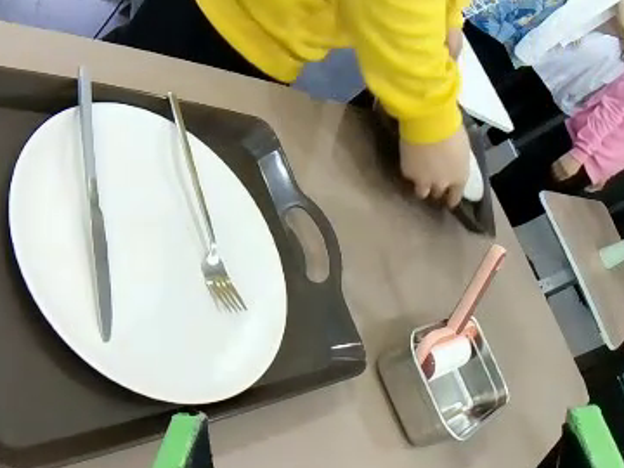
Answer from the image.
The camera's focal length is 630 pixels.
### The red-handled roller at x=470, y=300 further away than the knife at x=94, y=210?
Yep

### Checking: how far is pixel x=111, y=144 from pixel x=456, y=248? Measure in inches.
Roughly 23.7 inches

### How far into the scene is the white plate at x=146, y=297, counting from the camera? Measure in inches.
Roughly 18.1 inches

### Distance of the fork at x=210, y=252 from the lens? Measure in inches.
Roughly 20.6 inches

